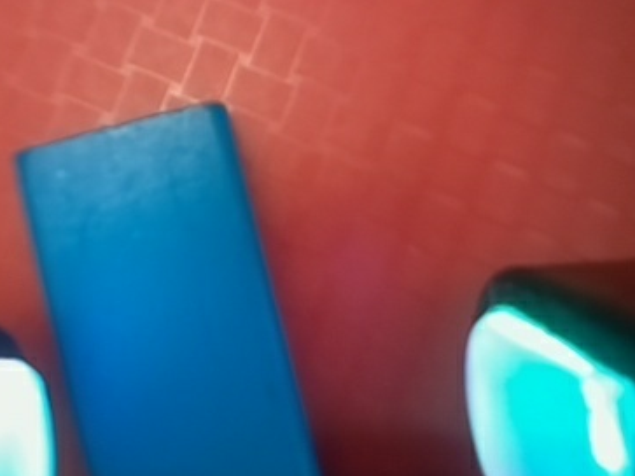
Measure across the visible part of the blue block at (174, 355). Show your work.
Actual size ~ 2.6 cm
Edge pixels: (68, 383), (280, 329)
Size in pixels = sqrt((280 - 68)**2 + (383 - 329)**2) = 219 px
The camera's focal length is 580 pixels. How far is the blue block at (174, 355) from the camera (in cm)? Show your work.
Depth = focal length * actual size / size in pixels = 580 * 2.6 / 219 = 6.9 cm
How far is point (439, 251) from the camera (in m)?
0.086
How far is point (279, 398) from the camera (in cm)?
6.7
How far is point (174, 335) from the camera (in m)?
0.068
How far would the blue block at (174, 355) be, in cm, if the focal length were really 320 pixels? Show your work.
Depth = focal length * actual size / size in pixels = 320 * 2.6 / 219 = 3.8 cm
